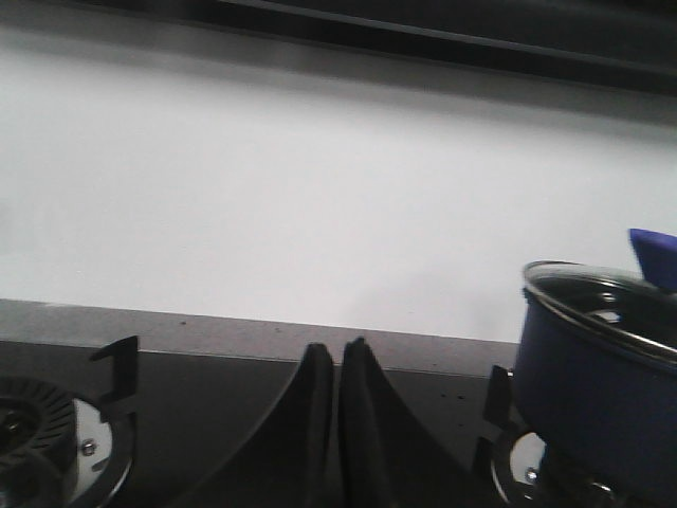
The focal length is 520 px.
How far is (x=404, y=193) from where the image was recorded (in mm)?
571

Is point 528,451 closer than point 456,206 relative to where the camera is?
Yes

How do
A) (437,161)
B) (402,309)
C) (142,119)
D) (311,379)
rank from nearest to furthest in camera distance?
(311,379) < (142,119) < (437,161) < (402,309)

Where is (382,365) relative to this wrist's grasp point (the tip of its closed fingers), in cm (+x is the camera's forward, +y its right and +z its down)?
(41.0, 4.4, 10.1)

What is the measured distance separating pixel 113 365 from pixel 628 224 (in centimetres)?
56.1

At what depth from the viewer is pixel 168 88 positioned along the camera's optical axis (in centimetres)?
51.1

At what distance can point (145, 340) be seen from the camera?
0.512 m

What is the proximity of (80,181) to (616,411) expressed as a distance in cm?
49.5

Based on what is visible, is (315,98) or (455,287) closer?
(315,98)

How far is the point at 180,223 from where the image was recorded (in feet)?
1.800

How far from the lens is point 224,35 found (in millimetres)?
507

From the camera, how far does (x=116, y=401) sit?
0.391m

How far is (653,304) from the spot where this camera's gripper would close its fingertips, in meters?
0.279

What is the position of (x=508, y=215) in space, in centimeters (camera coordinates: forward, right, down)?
(59.2, 19.2, -2.0)

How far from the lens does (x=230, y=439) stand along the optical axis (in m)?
0.387

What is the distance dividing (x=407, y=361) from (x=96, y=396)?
29.3cm

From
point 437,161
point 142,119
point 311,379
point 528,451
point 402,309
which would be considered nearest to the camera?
point 311,379

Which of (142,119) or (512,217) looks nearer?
(142,119)

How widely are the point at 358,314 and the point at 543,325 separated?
29.6cm

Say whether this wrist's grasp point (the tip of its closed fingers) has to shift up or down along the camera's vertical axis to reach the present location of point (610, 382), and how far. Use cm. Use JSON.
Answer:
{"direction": "down", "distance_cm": 4.8}

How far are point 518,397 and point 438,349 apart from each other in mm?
229

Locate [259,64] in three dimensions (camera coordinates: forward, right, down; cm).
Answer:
(51.9, -7.9, -16.7)

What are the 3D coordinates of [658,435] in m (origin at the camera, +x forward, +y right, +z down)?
(0.276, 0.168, 0.106)

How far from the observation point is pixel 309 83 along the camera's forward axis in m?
0.530

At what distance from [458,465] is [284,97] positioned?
0.495 m

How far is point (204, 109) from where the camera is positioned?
521mm

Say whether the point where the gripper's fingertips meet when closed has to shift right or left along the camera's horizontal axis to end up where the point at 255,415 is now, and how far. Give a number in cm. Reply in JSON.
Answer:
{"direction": "left", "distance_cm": 6.7}
